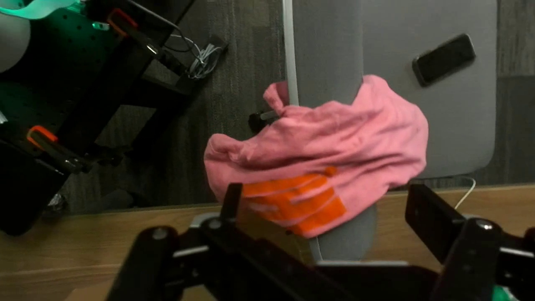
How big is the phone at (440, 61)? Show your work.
Real size ≈ 16.0 cm
Edges: (414, 75), (472, 46)
Size in the image = √((472 - 414)² + (75 - 46)²) = 65 px
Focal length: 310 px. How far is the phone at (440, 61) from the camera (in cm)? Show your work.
Distance = focal length · real size / size in the image = 310 · 16.0 / 65 = 76.3 cm
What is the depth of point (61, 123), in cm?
50.2
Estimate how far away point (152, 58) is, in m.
0.514
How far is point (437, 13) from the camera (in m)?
0.769
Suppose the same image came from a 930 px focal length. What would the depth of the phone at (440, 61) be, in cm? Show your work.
Distance = focal length · real size / size in the image = 930 · 16.0 / 65 = 228.9 cm
